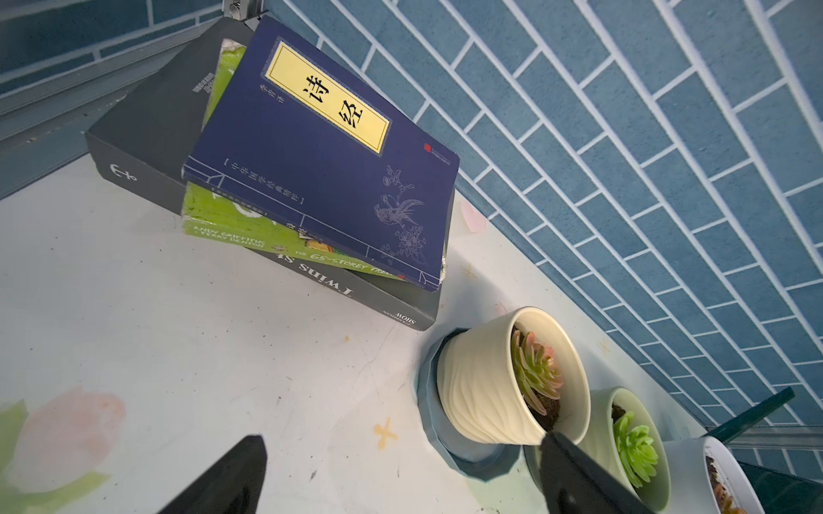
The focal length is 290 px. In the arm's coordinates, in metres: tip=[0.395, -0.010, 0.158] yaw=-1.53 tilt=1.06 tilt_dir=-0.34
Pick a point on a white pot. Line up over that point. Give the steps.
White pot: pixel (481, 398)
Going straight down, the gripper lands at: (285, 436)
Offset right in the picture ~ 0.130 m
Offset up in the picture ~ 0.025 m
Picture right, in the arm's axes = (cos(yaw), sin(yaw)) = (cos(-1.53), sin(-1.53)) = (0.041, -0.999)
Picture up, in the arm's axes = (-sin(yaw), cos(yaw)) = (0.999, 0.041)
Move = offset right * picture right + offset up * picture up = 0.130 * (0.041, -0.999) + 0.025 * (0.999, 0.041) = (0.030, -0.129) m
New position = tip + move = (0.395, -0.010) + (0.030, -0.129) = (0.425, -0.139) m
Length of the move = sqrt(0.030**2 + (-0.129)**2) = 0.132 m
Lined up before moving (within 0.02 m)? 0.132 >= 0.02, so no
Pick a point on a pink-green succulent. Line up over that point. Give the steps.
Pink-green succulent: pixel (538, 375)
Going straight down, the gripper lands at: (285, 436)
Offset right in the picture ~ 0.171 m
Offset up in the picture ~ 0.041 m
Picture right, in the arm's axes = (cos(yaw), sin(yaw)) = (cos(-1.53), sin(-1.53)) = (0.041, -0.999)
Picture up, in the arm's axes = (-sin(yaw), cos(yaw)) = (0.999, 0.041)
Move = offset right * picture right + offset up * picture up = 0.171 * (0.041, -0.999) + 0.041 * (0.999, 0.041) = (0.048, -0.169) m
New position = tip + move = (0.395, -0.010) + (0.048, -0.169) = (0.443, -0.179) m
Length of the move = sqrt(0.048**2 + (-0.169)**2) = 0.176 m
Lined up before moving (within 0.02 m)? 0.176 >= 0.02, so no
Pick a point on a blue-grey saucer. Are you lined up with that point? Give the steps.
Blue-grey saucer: pixel (481, 461)
Going straight down, the gripper lands at: (285, 436)
Offset right in the picture ~ 0.184 m
Offset up in the picture ~ -0.021 m
Picture right, in the arm's axes = (cos(yaw), sin(yaw)) = (cos(-1.53), sin(-1.53)) = (0.041, -0.999)
Picture up, in the arm's axes = (-sin(yaw), cos(yaw)) = (0.999, 0.041)
Move = offset right * picture right + offset up * picture up = 0.184 * (0.041, -0.999) + (-0.021) * (0.999, 0.041) = (-0.013, -0.185) m
New position = tip + move = (0.395, -0.010) + (-0.013, -0.185) = (0.382, -0.195) m
Length of the move = sqrt((-0.013)**2 + (-0.185)**2) = 0.185 m
Lined up (within 0.02 m)? 0.185 >= 0.02, so no
